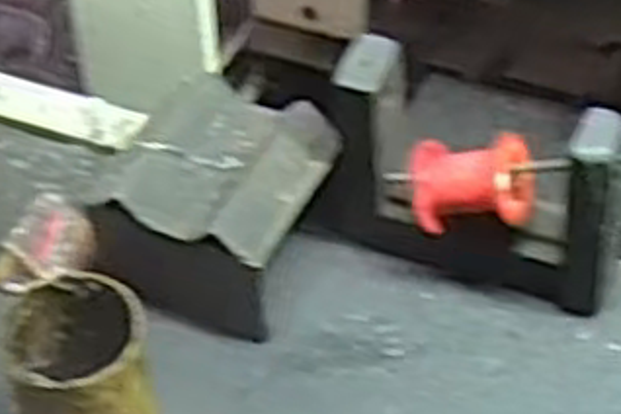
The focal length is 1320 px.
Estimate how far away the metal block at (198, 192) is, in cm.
80.4
